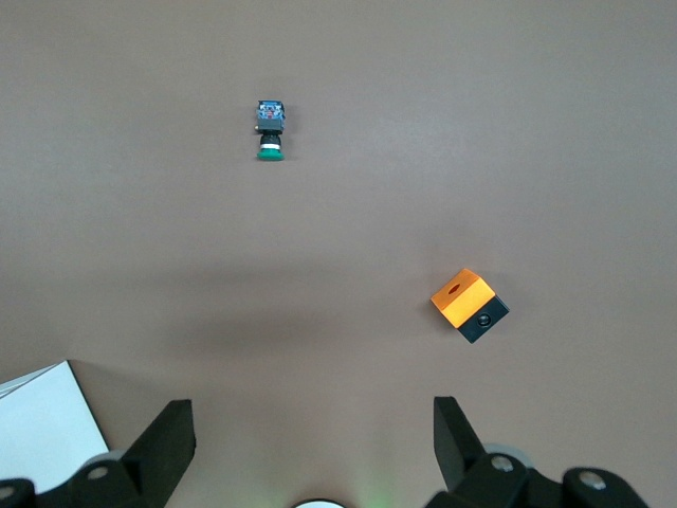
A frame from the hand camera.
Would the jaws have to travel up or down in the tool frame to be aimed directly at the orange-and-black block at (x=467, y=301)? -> Down.
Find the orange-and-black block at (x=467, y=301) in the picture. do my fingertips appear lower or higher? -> Lower.
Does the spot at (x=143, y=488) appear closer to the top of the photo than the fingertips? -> No.
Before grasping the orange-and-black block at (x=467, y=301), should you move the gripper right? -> Yes.
